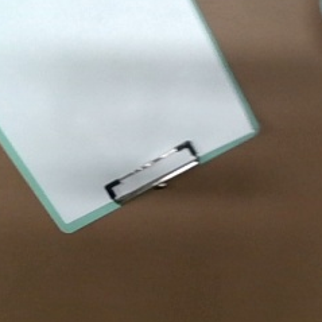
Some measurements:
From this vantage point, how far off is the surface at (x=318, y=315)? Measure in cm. roughly 55.6 cm
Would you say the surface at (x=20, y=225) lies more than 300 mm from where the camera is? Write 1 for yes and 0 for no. 1
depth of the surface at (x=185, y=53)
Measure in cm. roughly 47.2 cm
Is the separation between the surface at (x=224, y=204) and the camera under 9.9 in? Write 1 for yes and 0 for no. 0
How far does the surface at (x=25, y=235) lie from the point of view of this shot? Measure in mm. roughly 532 mm
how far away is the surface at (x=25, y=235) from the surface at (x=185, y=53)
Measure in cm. roughly 24.3 cm
